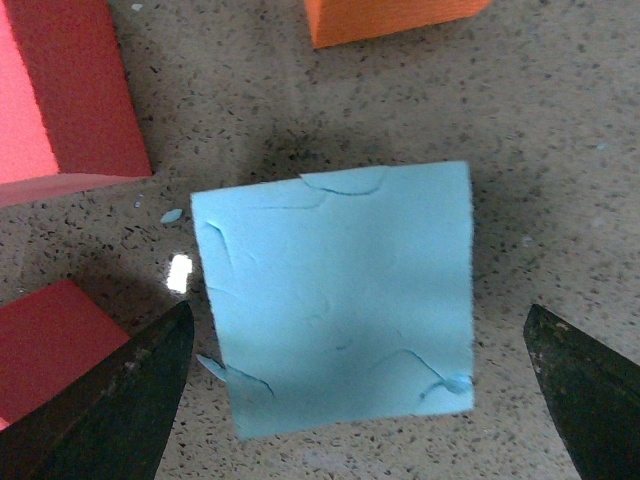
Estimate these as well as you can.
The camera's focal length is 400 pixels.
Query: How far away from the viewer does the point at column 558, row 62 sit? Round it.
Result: around 15 cm
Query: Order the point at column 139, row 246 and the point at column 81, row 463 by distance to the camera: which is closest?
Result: the point at column 81, row 463
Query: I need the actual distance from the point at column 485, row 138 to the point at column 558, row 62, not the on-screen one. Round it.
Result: around 4 cm
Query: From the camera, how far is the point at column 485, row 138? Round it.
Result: around 15 cm
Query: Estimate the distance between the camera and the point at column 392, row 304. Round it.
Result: around 9 cm
